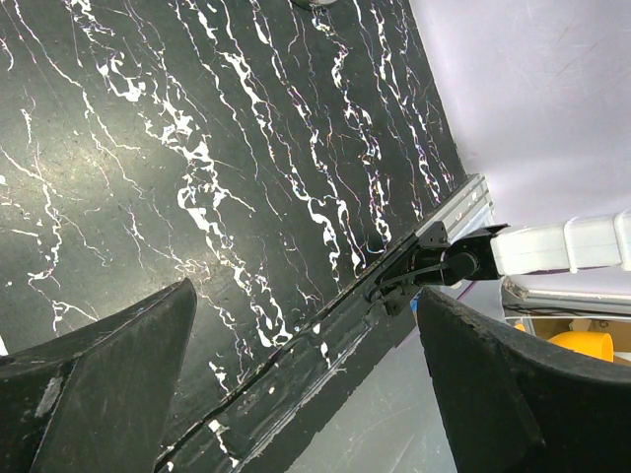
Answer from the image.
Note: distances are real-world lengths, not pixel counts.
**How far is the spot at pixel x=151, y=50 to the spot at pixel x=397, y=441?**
~61.9 centimetres.

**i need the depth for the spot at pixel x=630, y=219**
~39.6 centimetres.

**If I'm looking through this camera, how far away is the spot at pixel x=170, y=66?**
~38.9 centimetres.

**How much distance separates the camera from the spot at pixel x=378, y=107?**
~59.4 centimetres.

